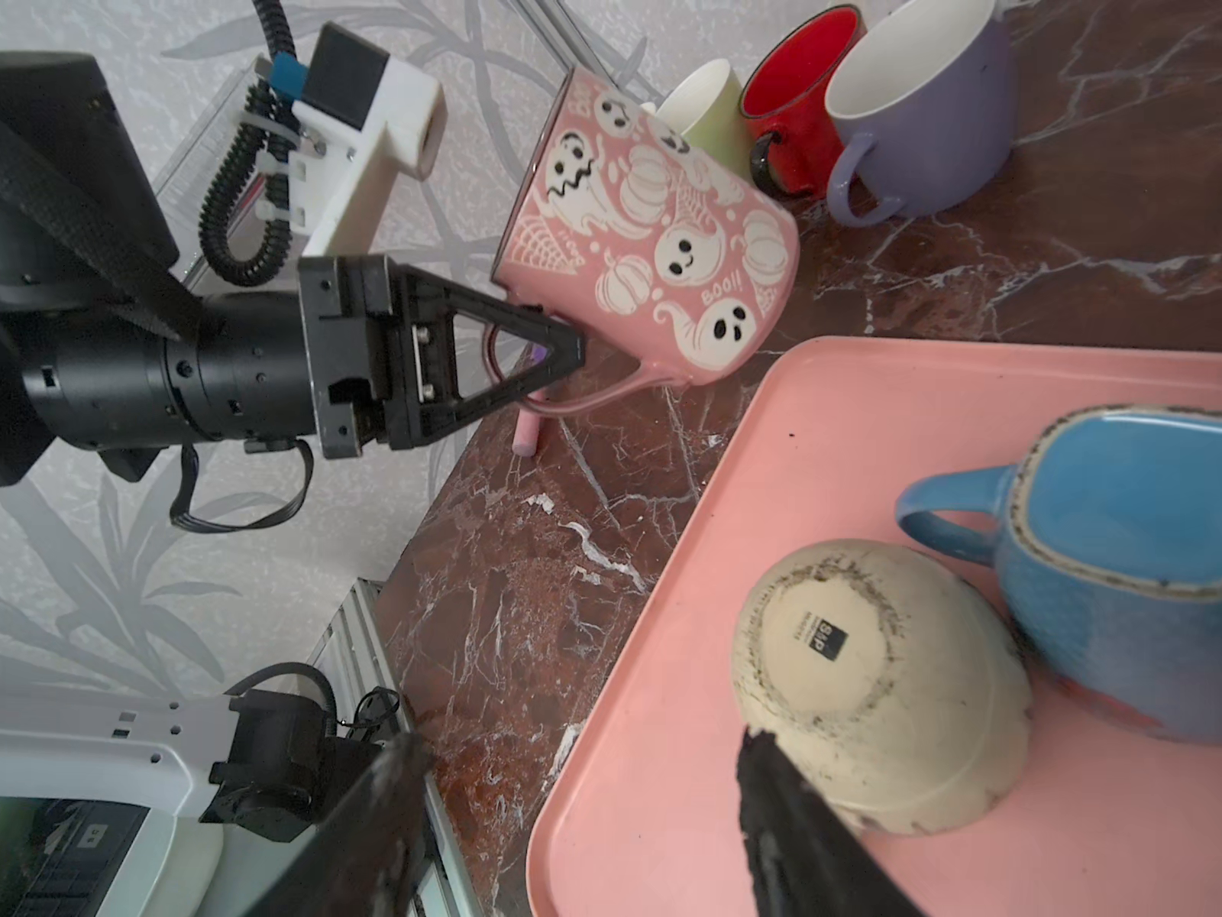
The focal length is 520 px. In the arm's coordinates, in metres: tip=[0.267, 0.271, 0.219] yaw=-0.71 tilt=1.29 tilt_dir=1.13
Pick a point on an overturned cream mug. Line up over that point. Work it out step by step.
Overturned cream mug: at (877, 682)
Spot straight below the gripper: (916, 856)
Offset right in the picture ~ 0.028 m (measured in the arm's xy plane; from this camera angle, the point appears left of the landing spot)
Offset up in the picture ~ 0.036 m
Picture right, in the arm's axes = (cos(yaw), sin(yaw)) = (cos(-0.71), sin(-0.71)) = (0.758, -0.652)
Picture up, in the arm's axes = (-sin(yaw), cos(yaw)) = (0.652, 0.758)
Move = offset right * picture right + offset up * picture up = 0.028 * (0.758, -0.652) + 0.036 * (0.652, 0.758) = (0.045, 0.009) m
New position = tip + move = (0.267, 0.271) + (0.045, 0.009) = (0.312, 0.280) m
Distance to move = sqrt(0.045**2 + 0.009**2) = 0.046 m
Lined up before the move (within 0.02 m)? 0.046 >= 0.02, so no
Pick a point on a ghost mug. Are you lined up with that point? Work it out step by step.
Ghost mug: at (661, 238)
Spot straight below the gripper: (916, 856)
Offset right in the picture ~ 0.031 m (measured in the arm's xy plane; from this camera angle, the point appears left of the landing spot)
Offset up in the picture ~ 0.169 m
Picture right, in the arm's axes = (cos(yaw), sin(yaw)) = (cos(-0.71), sin(-0.71)) = (0.758, -0.652)
Picture up, in the arm's axes = (-sin(yaw), cos(yaw)) = (0.652, 0.758)
Move = offset right * picture right + offset up * picture up = 0.031 * (0.758, -0.652) + 0.169 * (0.652, 0.758) = (0.134, 0.108) m
New position = tip + move = (0.267, 0.271) + (0.134, 0.108) = (0.401, 0.379) m
Distance to move = sqrt(0.134**2 + 0.108**2) = 0.172 m
Lined up (within 0.02 m)? 0.172 >= 0.02, so no
